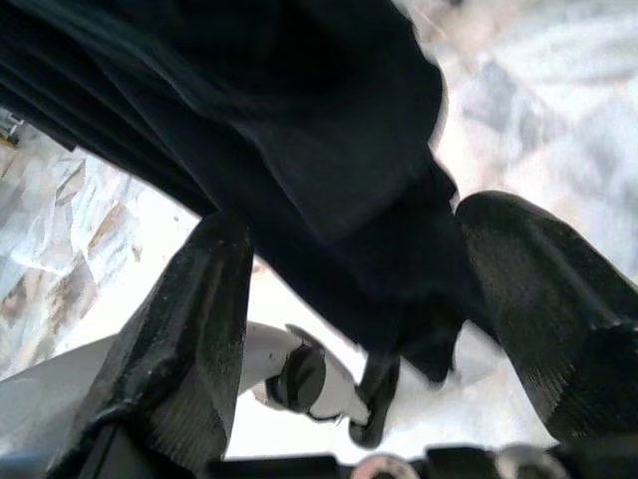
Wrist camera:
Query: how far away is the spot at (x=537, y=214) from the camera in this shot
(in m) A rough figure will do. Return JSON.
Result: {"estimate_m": 0.08}
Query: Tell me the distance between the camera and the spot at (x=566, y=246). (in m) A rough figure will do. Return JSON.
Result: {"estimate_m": 0.07}
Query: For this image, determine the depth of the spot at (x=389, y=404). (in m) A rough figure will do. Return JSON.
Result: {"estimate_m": 0.73}
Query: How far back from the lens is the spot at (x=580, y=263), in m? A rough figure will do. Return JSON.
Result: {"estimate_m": 0.07}
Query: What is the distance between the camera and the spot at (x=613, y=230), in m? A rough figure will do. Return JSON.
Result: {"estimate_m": 0.68}
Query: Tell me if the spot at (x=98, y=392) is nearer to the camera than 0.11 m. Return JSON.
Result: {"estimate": true}
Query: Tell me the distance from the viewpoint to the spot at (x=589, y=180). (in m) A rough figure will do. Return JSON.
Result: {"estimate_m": 0.73}
